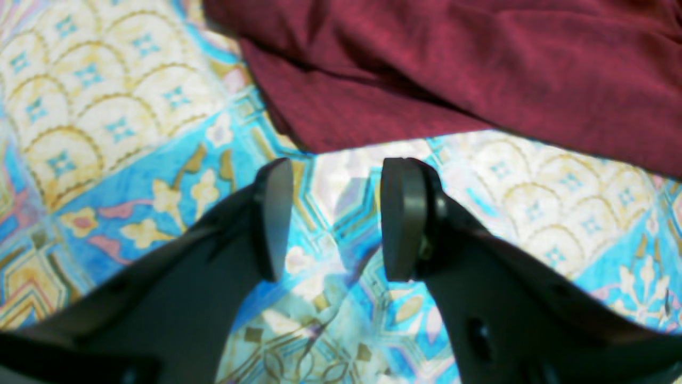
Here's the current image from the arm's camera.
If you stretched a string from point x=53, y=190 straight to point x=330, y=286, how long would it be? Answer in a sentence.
In the real scene, point x=53, y=190 and point x=330, y=286 are separated by 0.134 m, point to point.

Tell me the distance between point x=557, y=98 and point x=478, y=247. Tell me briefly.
Between point x=557, y=98 and point x=478, y=247, the distance is 0.134 m.

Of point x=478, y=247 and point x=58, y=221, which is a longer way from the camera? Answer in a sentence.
Measured from the camera, the farther of point x=478, y=247 and point x=58, y=221 is point x=58, y=221.

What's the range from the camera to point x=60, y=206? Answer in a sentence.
The distance from the camera to point x=60, y=206 comes out to 0.128 m.

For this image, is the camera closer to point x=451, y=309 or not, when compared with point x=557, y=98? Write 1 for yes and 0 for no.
1

